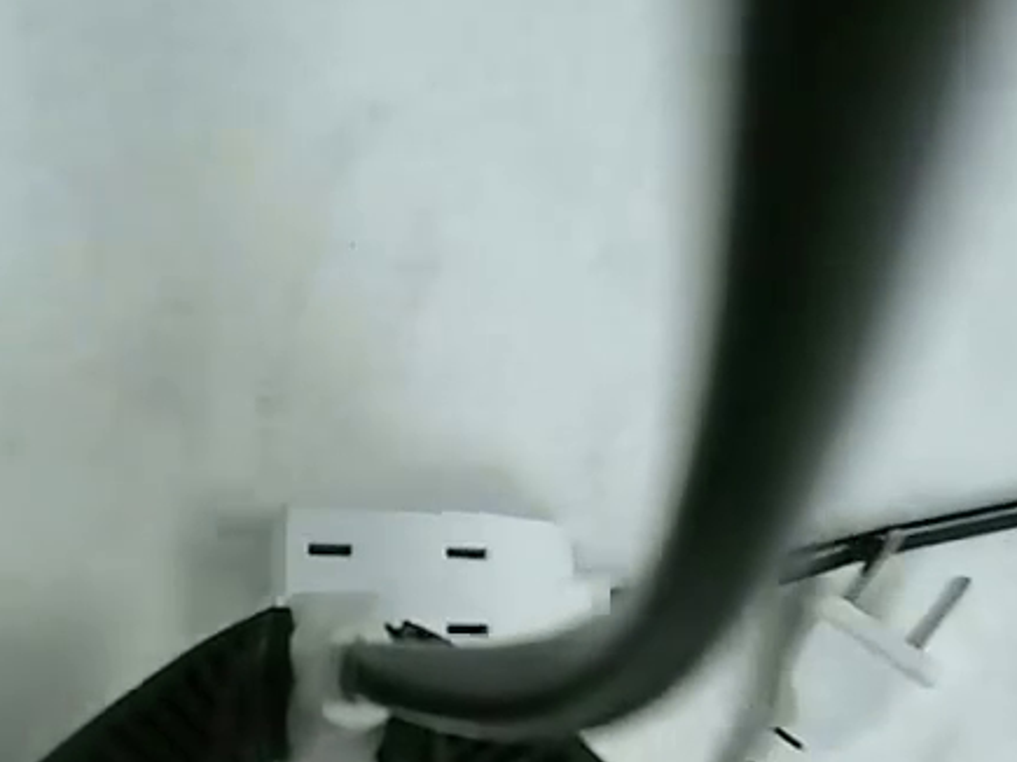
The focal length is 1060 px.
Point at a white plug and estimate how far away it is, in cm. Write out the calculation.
Position in the image: (859, 664)
Edge pixels: (802, 638), (878, 724)
Size in the image = sqrt((878 - 802)**2 + (724 - 638)**2) = 115 px
Real size ~ 2.0 cm
Depth = focal length * real size / size in the image = 1060 * 2.0 / 115 = 18.4 cm
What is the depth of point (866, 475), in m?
0.199
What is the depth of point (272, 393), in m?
0.204
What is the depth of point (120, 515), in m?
0.197
